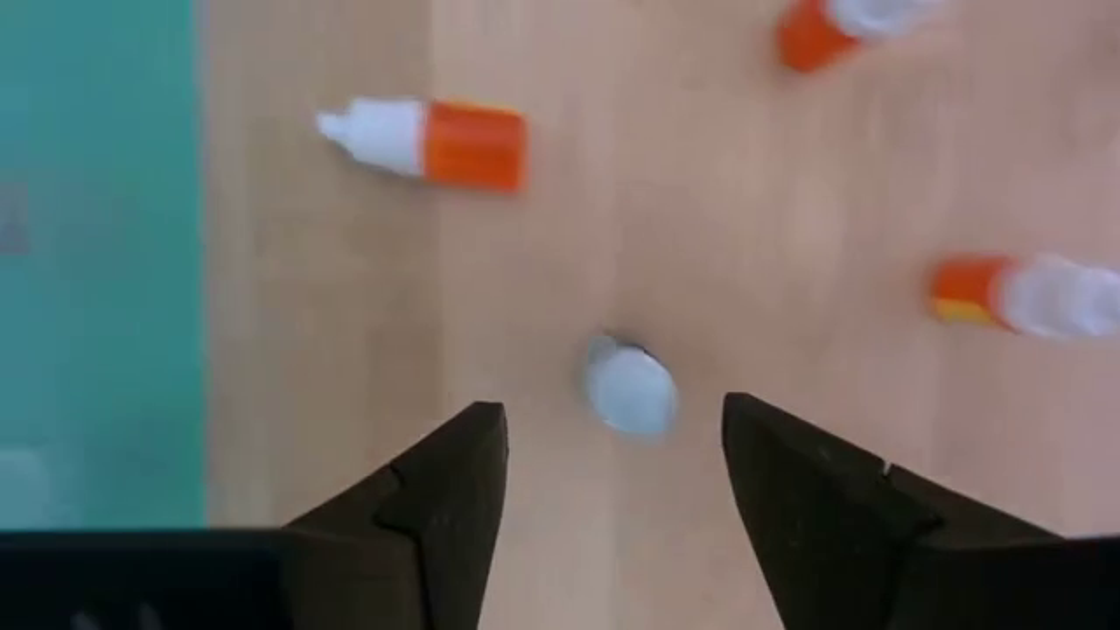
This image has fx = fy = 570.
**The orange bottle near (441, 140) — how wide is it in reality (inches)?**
0.6 inches

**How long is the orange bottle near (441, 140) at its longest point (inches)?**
1.9 inches

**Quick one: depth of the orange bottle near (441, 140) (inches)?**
5.0 inches

